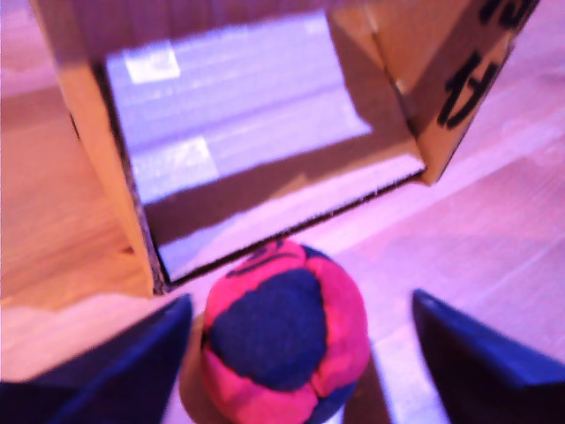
Query: What's the camera's distance to the cardboard dice tower at (264,133)?
Result: I'd estimate 18.0 centimeters.
Query: Please determine how far apart the surface at (224,74) and the cardboard dice tower at (264,133) are.
Result: ~3.0 centimeters
Query: please estimate depth for the surface at (22,154)
Result: The surface at (22,154) sits about 19.4 centimeters away.
Query: Depth-wise, which is further back, the surface at (519,258) or the surface at (34,324)?
Result: It would be the surface at (519,258).
Query: How far is the surface at (416,268) from where the picture was taken?
Result: The surface at (416,268) sits about 17.6 centimeters away.
Query: The surface at (144,315) — depth?
Result: Approximately 15.2 centimeters.
Query: What is the distance between the camera and the surface at (93,261)?
Result: The surface at (93,261) sits about 16.4 centimeters away.
Query: Distance of the surface at (224,74) from the lens?
Result: It's about 17.4 centimeters away.
